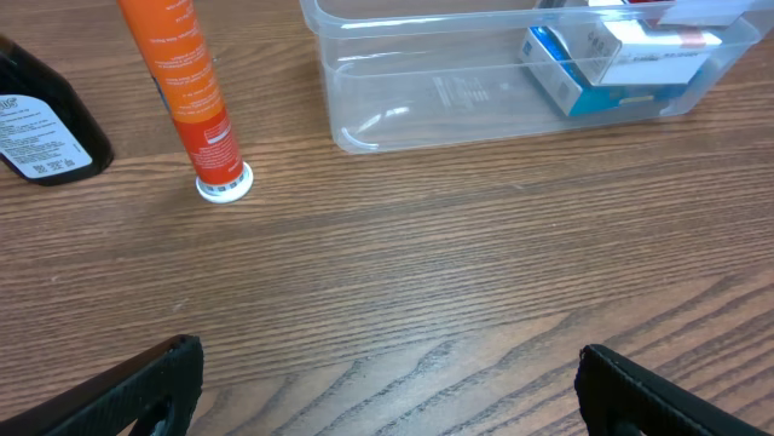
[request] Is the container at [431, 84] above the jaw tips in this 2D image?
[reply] yes
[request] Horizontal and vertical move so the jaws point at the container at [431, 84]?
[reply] right 1.0in; up 1.7in
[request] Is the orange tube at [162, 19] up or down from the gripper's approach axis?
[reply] up
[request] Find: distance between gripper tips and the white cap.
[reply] 7.1in
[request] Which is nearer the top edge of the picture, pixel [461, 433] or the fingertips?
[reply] the fingertips
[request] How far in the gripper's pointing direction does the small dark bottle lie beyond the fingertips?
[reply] 5.8in
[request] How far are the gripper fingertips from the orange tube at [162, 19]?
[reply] 6.1in
